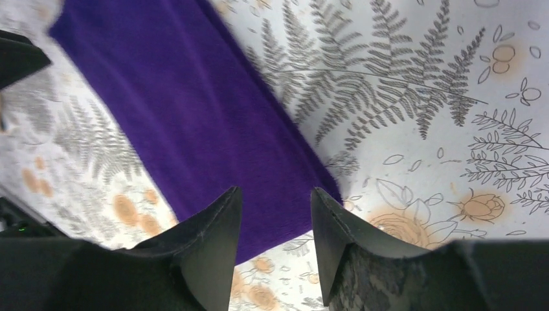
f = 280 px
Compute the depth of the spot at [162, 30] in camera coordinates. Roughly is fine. 0.22 m
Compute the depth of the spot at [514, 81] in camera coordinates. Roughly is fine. 0.14 m
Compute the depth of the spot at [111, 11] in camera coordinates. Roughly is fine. 0.24 m
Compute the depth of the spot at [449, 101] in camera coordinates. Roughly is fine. 0.15 m
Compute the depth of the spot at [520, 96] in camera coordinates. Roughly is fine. 0.14 m
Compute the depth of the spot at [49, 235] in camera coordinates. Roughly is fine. 0.43 m
